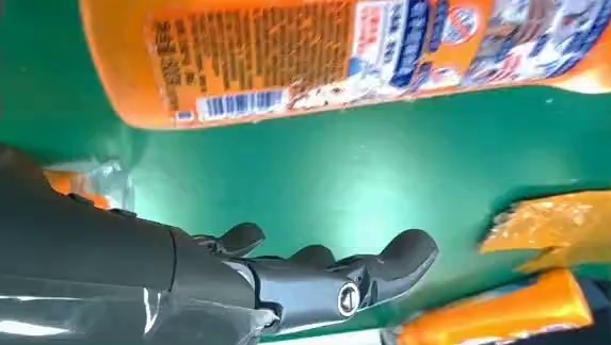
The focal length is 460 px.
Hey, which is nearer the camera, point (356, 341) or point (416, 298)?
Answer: point (416, 298)
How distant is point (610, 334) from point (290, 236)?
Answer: ~53.4 centimeters
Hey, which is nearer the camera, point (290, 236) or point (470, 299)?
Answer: point (290, 236)
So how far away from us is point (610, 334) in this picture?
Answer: ~64.8 centimeters
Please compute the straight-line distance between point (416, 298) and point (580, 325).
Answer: ~21.0 centimeters
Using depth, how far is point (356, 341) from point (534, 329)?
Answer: ~29.0 centimeters
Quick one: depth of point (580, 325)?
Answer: ~59.6 centimeters
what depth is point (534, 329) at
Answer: ~61.8 centimeters
